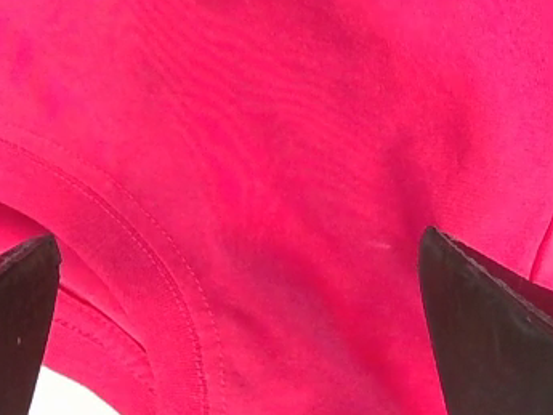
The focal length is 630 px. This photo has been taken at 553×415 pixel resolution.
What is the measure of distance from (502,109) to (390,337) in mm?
68

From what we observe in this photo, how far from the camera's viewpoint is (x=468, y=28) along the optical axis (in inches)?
5.79

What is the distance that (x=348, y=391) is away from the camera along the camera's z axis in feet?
0.605

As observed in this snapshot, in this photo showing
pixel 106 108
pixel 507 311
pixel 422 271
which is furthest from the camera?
pixel 106 108

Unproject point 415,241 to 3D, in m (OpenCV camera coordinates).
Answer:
(0.036, 0.009, 0.168)

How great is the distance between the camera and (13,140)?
0.183m

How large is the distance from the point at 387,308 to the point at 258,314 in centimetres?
3.7

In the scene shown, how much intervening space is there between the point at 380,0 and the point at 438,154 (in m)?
0.041

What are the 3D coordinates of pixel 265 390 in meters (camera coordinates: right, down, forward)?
(-0.004, 0.054, 0.190)

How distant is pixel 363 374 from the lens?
7.17 inches

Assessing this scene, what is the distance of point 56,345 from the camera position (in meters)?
0.208

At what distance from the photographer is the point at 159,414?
0.204 metres

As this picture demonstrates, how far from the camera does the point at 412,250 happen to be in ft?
0.554

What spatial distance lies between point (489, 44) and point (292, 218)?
2.64 inches

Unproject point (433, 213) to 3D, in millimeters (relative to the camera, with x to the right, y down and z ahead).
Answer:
(40, 1, 164)

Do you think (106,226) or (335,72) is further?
(106,226)

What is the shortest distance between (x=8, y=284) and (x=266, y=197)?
7.7cm

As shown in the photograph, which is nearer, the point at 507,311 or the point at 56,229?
the point at 507,311

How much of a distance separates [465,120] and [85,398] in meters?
0.154

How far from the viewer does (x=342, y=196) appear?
0.169 meters

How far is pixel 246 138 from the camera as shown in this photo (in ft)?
0.555

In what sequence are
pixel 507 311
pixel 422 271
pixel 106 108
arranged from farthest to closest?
pixel 106 108 → pixel 422 271 → pixel 507 311

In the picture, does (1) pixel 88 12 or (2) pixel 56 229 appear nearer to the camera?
(1) pixel 88 12
